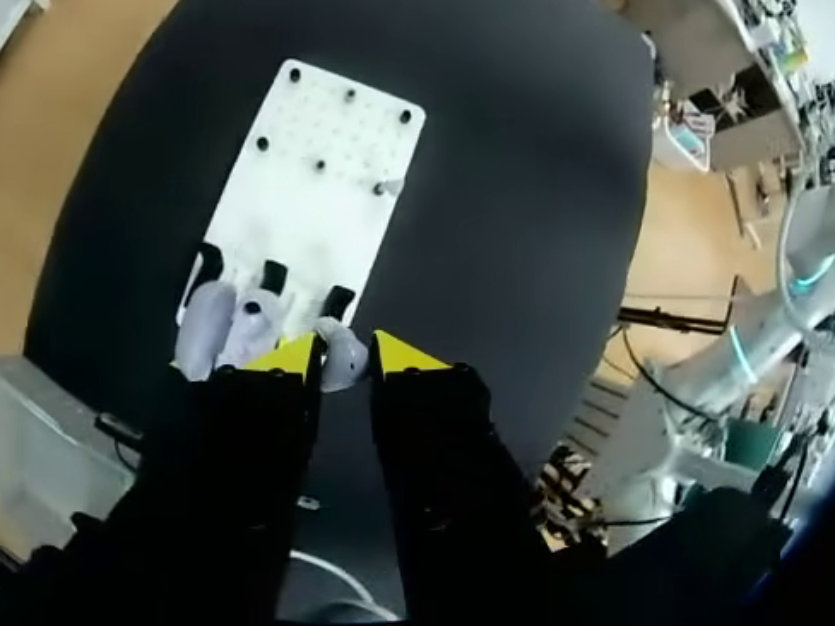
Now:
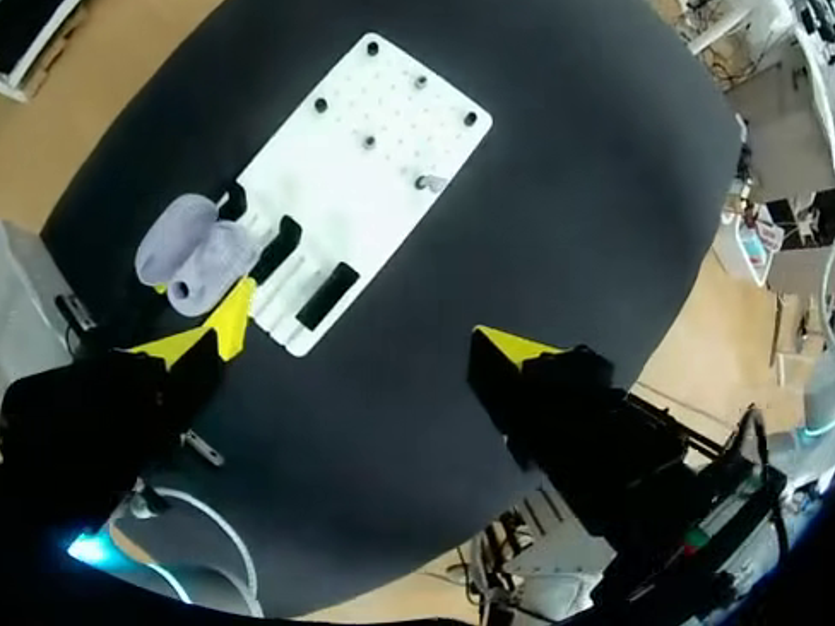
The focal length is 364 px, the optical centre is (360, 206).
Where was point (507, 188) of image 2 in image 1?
[456, 170]
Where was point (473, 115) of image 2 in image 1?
[406, 112]
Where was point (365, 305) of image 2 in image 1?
[365, 316]
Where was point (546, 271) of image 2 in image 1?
[513, 230]
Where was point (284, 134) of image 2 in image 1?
[236, 182]
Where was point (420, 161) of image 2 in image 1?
[372, 170]
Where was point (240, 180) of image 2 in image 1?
[209, 239]
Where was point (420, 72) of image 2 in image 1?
[346, 86]
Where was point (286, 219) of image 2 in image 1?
[269, 264]
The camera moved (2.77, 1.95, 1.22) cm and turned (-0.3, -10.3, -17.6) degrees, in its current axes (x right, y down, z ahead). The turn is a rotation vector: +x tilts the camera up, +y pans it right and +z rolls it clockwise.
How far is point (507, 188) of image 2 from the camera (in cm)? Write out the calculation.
Match in image 1: (456, 170)
Lens distortion: too large to triangulate
Depth by eye ≈ 33.3 cm
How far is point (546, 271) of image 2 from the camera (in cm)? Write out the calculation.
Match in image 1: (513, 230)
Lens distortion: too large to triangulate
Depth by eye ≈ 32.3 cm
